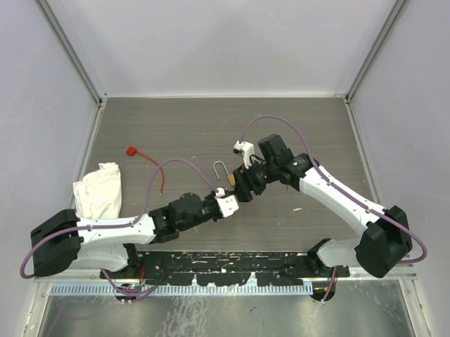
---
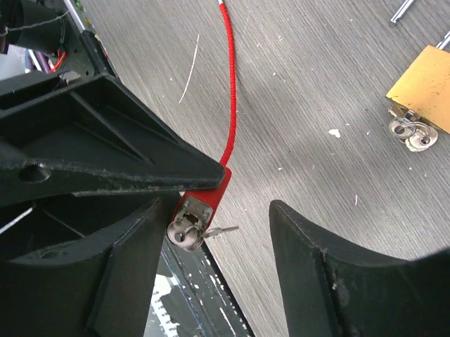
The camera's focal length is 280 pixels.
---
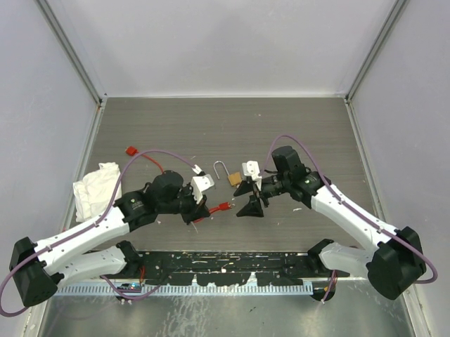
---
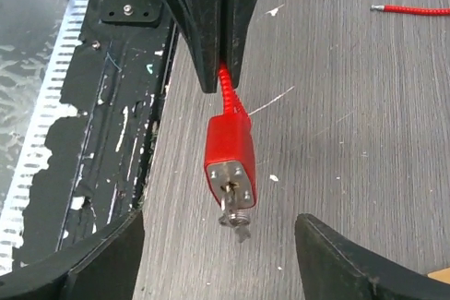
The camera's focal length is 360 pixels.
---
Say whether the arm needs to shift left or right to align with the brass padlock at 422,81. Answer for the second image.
right
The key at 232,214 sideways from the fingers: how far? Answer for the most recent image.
About 0.6 cm to the right.
